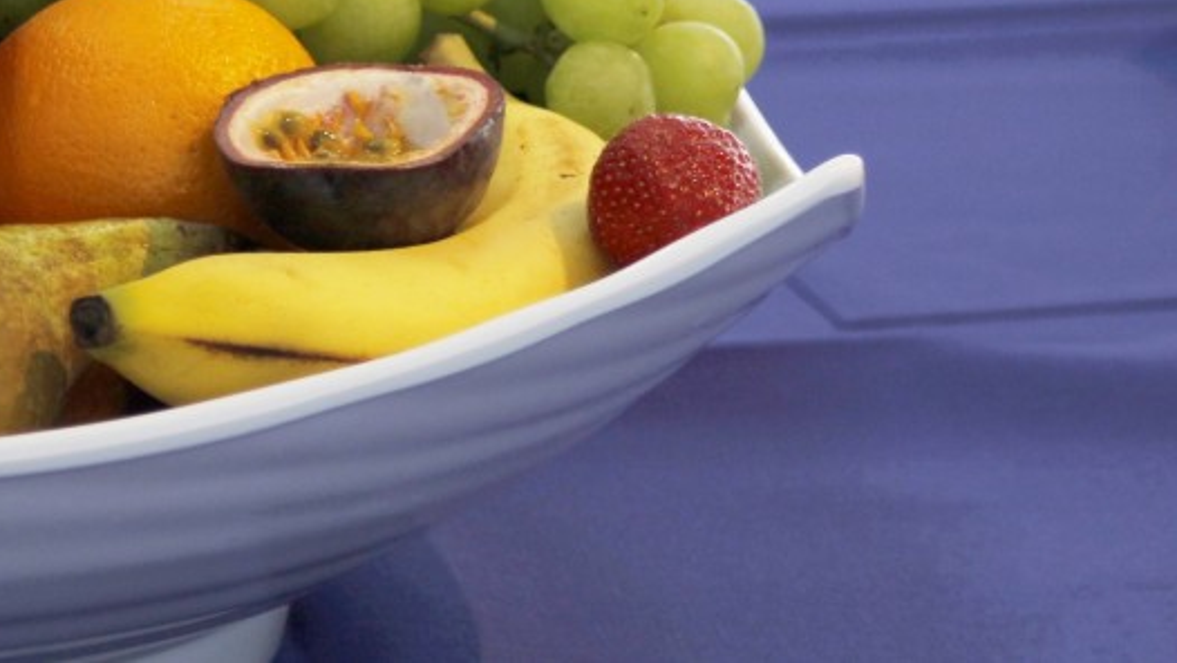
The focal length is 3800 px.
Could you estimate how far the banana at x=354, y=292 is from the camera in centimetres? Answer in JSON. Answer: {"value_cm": 72.2}
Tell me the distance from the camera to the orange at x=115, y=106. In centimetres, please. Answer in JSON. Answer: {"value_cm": 76.8}
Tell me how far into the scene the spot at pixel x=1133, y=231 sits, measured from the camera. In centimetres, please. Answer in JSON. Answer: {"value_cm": 108.8}
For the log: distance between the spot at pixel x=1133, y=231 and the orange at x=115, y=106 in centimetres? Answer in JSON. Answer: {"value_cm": 40.8}
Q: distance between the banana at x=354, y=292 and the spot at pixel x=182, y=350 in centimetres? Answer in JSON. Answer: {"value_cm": 3.6}
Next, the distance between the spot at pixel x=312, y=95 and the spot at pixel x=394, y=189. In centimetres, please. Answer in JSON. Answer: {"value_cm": 3.3}
